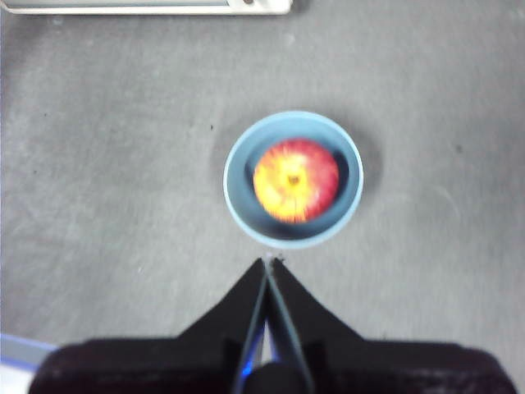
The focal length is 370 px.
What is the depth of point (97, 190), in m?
0.414
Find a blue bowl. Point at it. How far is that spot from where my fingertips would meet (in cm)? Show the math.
Where the fingertips would meet: at (268, 267), depth ≈ 13.4 cm
Blue bowl: at (277, 127), depth ≈ 34.8 cm
Forward = object depth - fingertip depth = 34.8 - 13.4 = 21.4 cm
Right of the fingertips ≈ 0.8 cm
Down from the fingertips ≈ -9.0 cm
Straight-line distance = √(forward² + right² + down²) = √(21.4² + 0.8² + (-9.0)²) = 23.2 cm
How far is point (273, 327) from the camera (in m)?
0.108
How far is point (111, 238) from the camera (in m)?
0.399
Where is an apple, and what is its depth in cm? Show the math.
Position in the image: (296, 176)
Opposite edges: (266, 210), (327, 149)
Size in pixels = √((327 - 266)² + (210 - 149)²) = 86 px
Actual size ≈ 7.5 cm
Distance from the camera = focal length · actual size / size in pixels = 370 · 7.5 / 86 = 32.3 cm
